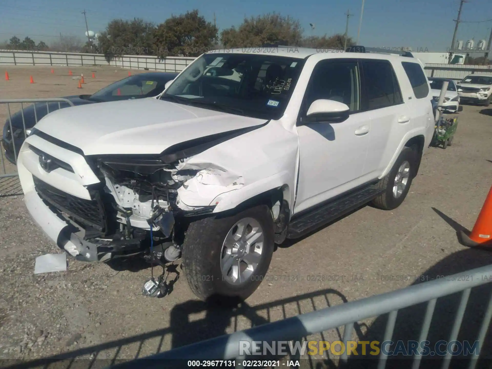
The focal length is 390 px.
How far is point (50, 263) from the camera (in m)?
3.85
